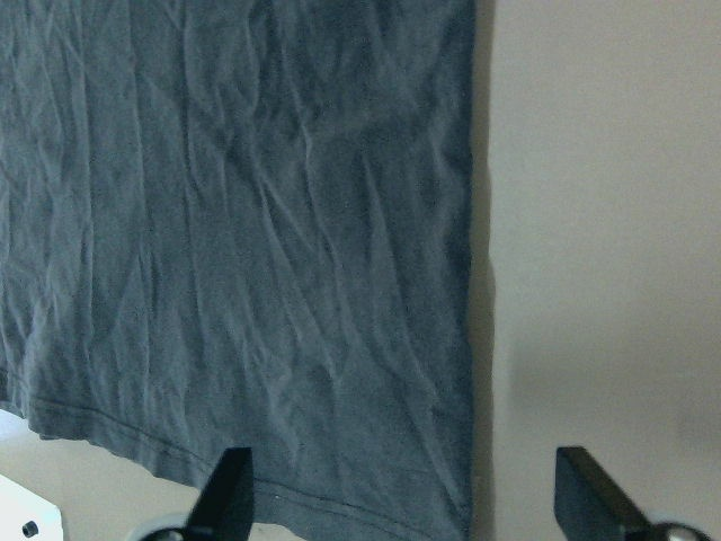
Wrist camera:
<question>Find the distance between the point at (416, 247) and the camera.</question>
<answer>Approximately 19.1 centimetres</answer>
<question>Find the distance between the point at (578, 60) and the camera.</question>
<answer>Approximately 16.1 centimetres</answer>
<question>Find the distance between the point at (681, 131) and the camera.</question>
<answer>Approximately 15.1 centimetres</answer>
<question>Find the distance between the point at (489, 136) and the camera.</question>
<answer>Approximately 17.7 centimetres</answer>
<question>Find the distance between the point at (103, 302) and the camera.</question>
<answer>Approximately 28.3 centimetres</answer>
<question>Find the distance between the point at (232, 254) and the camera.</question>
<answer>Approximately 23.5 centimetres</answer>
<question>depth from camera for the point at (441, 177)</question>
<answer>Approximately 18.4 centimetres</answer>
